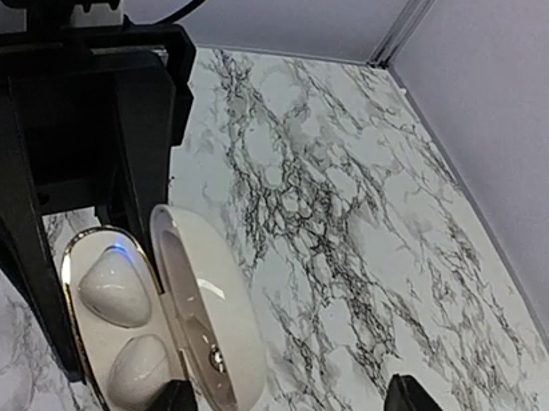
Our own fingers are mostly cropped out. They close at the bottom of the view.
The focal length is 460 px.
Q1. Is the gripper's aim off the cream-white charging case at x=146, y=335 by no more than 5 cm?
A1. yes

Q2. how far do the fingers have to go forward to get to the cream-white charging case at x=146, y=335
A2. roughly 9 mm

